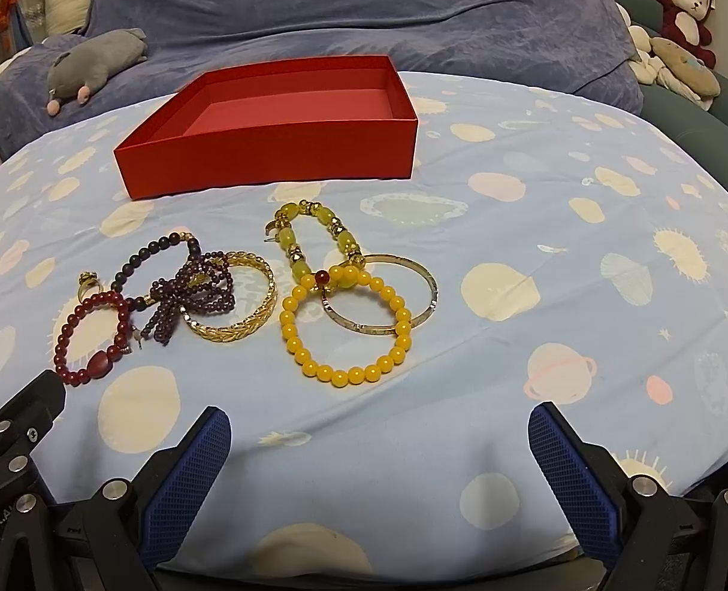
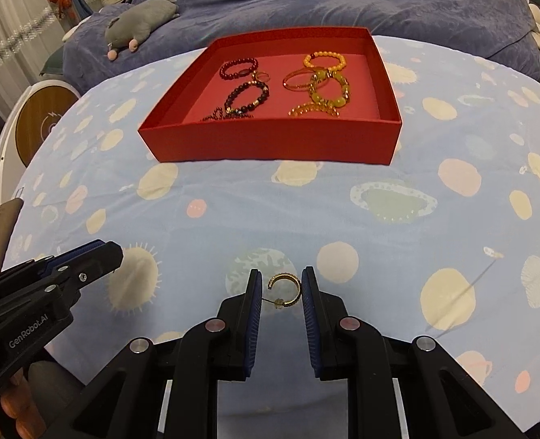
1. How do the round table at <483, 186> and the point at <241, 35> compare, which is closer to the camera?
The round table at <483, 186>.
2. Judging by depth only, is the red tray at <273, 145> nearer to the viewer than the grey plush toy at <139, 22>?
Yes.
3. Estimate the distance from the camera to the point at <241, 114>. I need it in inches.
Approx. 10.3 inches.
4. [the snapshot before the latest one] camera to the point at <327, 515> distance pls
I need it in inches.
Approx. 4.8 inches.
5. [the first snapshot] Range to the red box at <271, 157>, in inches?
Approx. 9.9 inches.
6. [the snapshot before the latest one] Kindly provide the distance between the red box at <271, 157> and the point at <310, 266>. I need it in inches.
Approx. 4.0 inches.
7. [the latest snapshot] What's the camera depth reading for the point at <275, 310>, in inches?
Approx. 6.3 inches.
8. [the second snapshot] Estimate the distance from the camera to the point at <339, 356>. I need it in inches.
Approx. 2.5 inches.
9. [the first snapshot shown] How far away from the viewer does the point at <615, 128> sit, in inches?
Approx. 16.2 inches.
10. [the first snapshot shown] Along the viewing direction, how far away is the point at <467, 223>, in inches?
Approx. 9.4 inches.
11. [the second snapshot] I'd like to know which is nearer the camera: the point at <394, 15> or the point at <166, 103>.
The point at <166, 103>.
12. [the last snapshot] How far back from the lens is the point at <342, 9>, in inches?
Approx. 23.5 inches.
